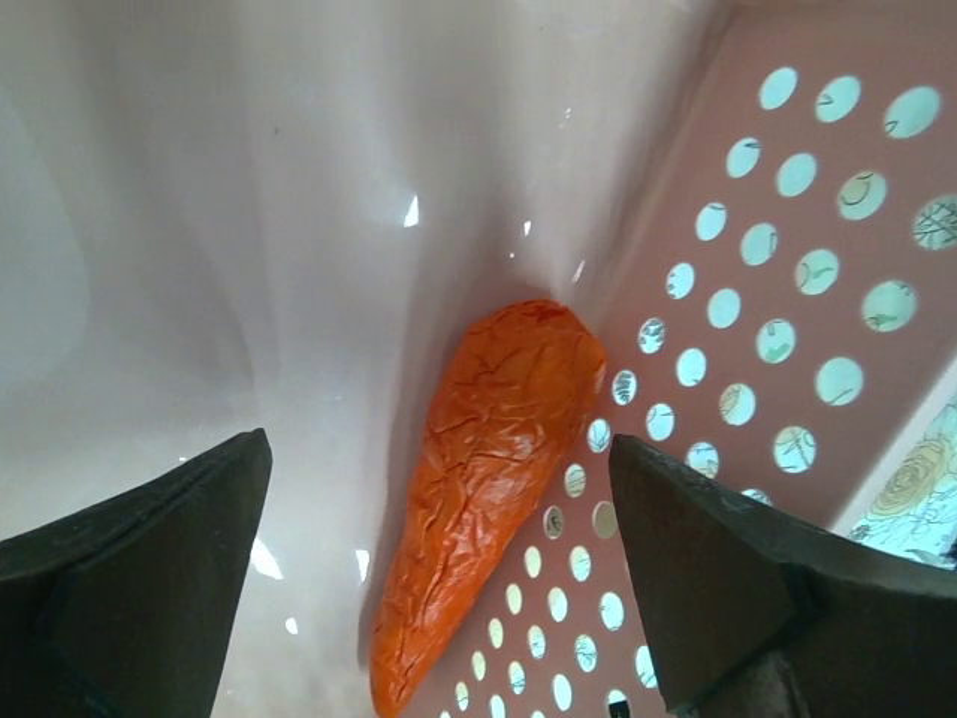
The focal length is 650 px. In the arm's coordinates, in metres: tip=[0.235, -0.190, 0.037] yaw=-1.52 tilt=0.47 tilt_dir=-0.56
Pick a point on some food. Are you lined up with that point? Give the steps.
Food: at (519, 388)
Where the gripper would land: (408, 388)
Offset right in the picture ≈ 0.023 m
Offset up in the picture ≈ 0.008 m
Picture right, in the arm's axes = (cos(yaw), sin(yaw)) = (cos(-1.52), sin(-1.52)) = (0.051, -0.999)
Picture up, in the arm's axes = (-sin(yaw), cos(yaw)) = (0.999, 0.051)
Move = offset right × picture right + offset up × picture up = 0.023 × (0.051, -0.999) + 0.008 × (0.999, 0.051) = (0.009, -0.023) m
New position = tip + move = (0.235, -0.190) + (0.009, -0.023) = (0.244, -0.213) m
Length of the move = √(0.009² + (-0.023)²) = 0.025 m
Lined up (within 0.02 m)? 0.025 ≥ 0.02, so no
